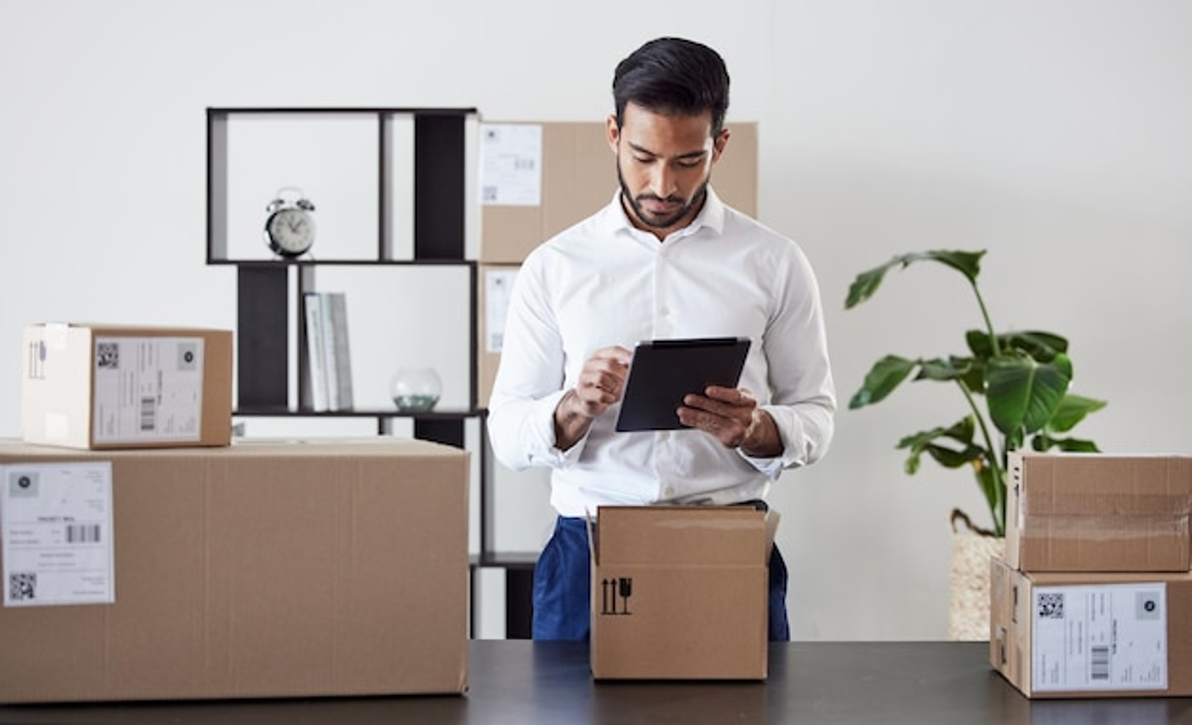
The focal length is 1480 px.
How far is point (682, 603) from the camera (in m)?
1.74
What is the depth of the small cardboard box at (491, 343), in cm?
360.7
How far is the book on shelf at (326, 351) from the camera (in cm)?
364.1
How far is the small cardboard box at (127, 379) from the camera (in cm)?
165.5
